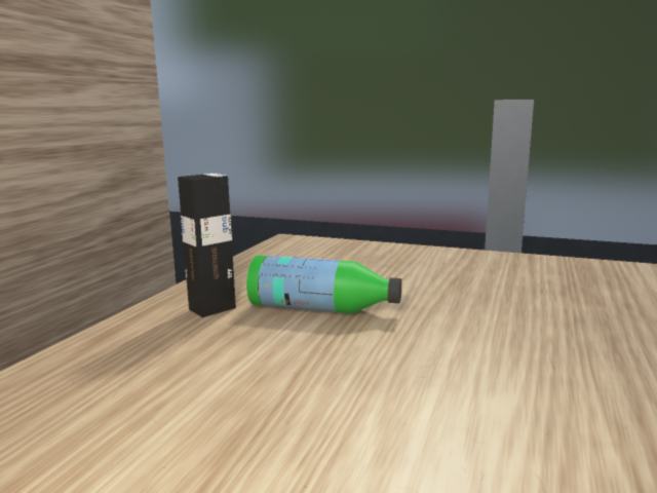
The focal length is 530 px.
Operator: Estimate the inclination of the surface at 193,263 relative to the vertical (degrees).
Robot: Roughly 0 deg.
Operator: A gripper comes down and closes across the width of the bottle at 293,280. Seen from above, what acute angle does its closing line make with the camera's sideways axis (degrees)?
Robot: Roughly 75 deg.
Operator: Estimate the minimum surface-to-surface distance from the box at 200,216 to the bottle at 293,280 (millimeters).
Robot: Roughly 20 mm.
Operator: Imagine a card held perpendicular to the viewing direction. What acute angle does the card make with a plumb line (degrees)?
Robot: Roughly 15 deg.
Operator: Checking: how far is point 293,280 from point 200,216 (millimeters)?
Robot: Roughly 131 mm.
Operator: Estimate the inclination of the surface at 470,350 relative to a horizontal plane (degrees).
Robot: Roughly 0 deg.
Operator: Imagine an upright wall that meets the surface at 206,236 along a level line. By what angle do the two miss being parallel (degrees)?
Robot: Roughly 0 deg.
